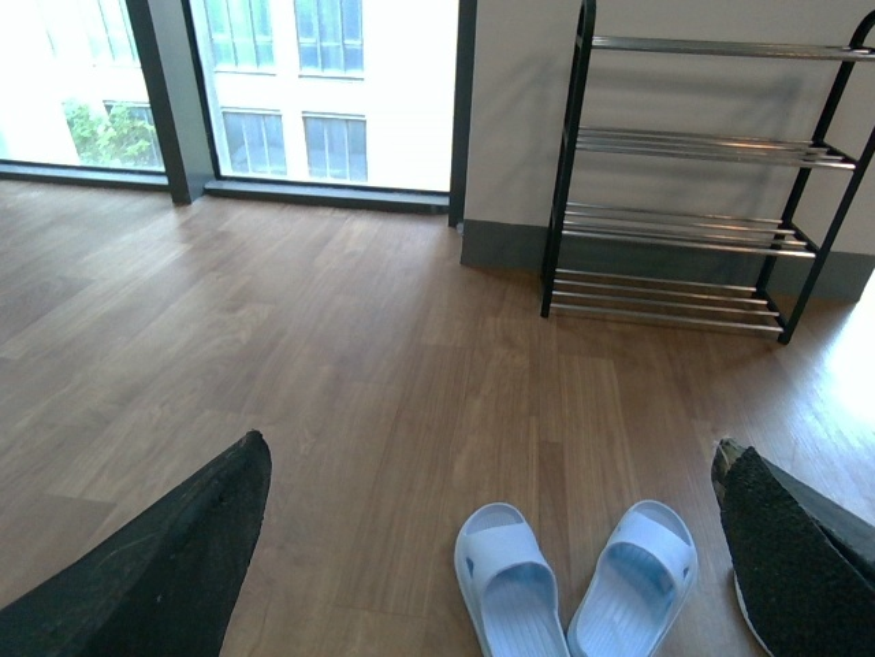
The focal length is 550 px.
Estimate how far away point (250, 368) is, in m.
0.979
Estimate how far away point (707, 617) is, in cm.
61.2
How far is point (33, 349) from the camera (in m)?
1.028
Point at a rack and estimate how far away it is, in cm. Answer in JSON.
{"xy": [745, 308], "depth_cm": 119.4}
